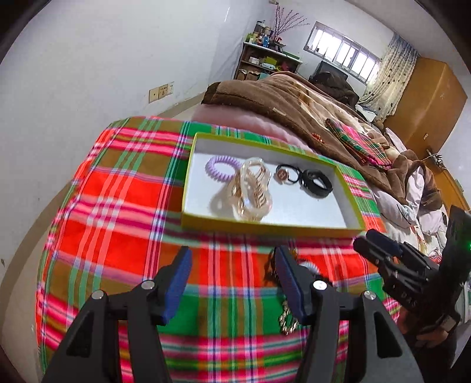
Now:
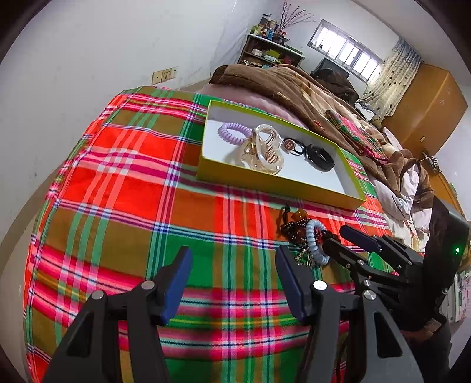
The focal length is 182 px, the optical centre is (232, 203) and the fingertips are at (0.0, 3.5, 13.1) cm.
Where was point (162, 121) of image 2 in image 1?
[148, 161]
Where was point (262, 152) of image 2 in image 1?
[249, 195]
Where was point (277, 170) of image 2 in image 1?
[264, 214]
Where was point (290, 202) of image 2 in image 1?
[281, 242]
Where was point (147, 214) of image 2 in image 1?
[135, 269]
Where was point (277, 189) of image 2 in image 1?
[266, 231]
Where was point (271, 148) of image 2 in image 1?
[259, 189]
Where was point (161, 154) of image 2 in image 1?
[147, 202]
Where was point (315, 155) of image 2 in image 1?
[311, 181]
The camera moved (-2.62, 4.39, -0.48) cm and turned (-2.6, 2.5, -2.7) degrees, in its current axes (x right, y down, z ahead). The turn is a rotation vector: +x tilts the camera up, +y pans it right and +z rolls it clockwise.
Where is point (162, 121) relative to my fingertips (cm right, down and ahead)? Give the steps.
Match in image 1: (148, 161)
Lens distortion: too large to triangulate
Depth: about 23.8 cm
Right of the camera: about -10.5 cm
Down from the camera: about -12.3 cm
Offset = (right, down, depth) - fingertips = (-10.5, -12.3, 23.8) - (0.0, 3.5, 13.1) = (-10.5, -15.8, 10.7) cm
Would closing now pinch that exact spot? no
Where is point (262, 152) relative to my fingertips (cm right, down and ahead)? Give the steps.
Match in image 1: (249, 195)
Lens distortion: too large to triangulate
Depth: about 21.5 cm
Right of the camera: about 3.7 cm
Down from the camera: about -6.3 cm
Offset = (right, down, depth) - fingertips = (3.7, -6.3, 21.5) - (0.0, 3.5, 13.1) = (3.7, -9.8, 8.4) cm
Would closing now pinch that exact spot? no
